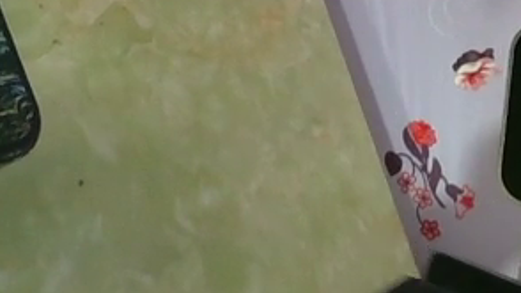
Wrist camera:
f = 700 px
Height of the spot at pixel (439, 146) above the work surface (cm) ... 3
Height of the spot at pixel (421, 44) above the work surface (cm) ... 5
